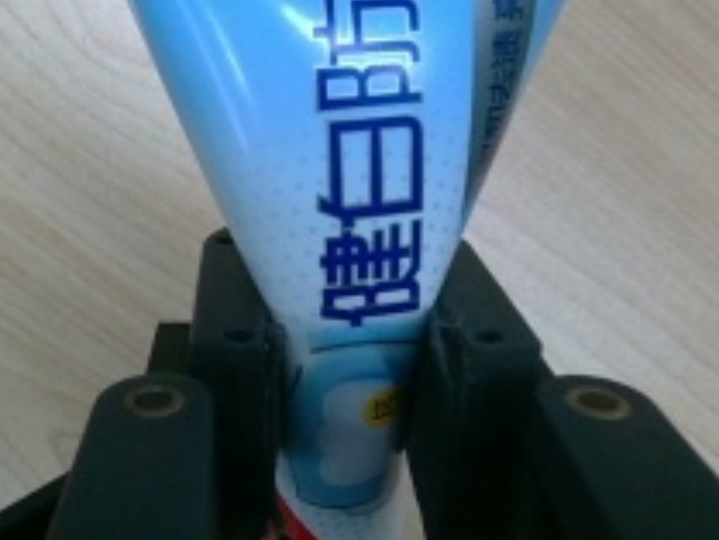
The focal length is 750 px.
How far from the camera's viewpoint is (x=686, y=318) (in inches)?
8.89

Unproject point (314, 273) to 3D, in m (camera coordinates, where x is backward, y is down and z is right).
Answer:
(-0.077, 0.000, -0.005)

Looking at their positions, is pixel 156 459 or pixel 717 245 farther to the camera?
pixel 717 245

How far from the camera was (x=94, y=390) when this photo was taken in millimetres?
197

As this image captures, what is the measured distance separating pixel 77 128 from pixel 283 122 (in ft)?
0.476

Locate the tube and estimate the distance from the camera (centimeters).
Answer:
[345,80], 6.8 centimeters

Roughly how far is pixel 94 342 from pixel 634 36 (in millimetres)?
174

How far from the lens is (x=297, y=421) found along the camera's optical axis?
0.087 m

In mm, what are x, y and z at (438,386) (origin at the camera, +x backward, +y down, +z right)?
(-81, 12, 8)

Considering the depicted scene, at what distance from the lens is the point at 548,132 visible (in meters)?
0.217

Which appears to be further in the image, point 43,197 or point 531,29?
point 43,197

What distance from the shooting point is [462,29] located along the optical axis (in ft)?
0.229

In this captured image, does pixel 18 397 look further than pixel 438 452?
Yes

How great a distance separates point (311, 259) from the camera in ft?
0.250

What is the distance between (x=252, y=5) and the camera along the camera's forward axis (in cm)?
6.5

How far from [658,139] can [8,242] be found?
0.184m

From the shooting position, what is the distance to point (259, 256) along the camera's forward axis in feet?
0.252

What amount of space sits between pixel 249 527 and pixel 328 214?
35mm
